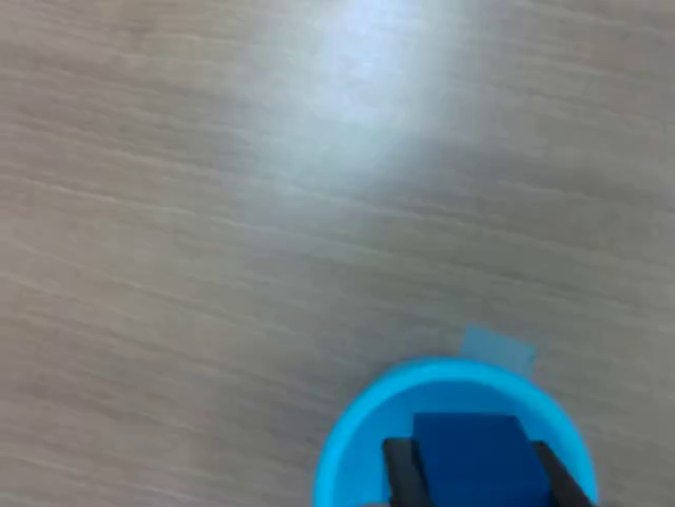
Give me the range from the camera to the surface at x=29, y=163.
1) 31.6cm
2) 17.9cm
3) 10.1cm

1

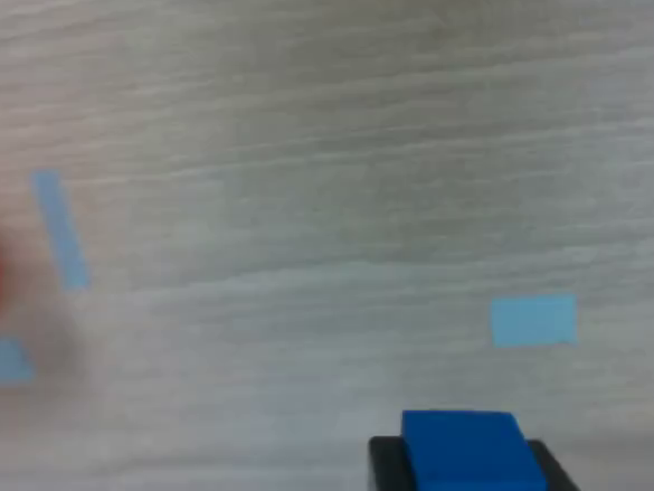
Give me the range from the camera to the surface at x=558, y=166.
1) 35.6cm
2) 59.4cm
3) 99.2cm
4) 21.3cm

4

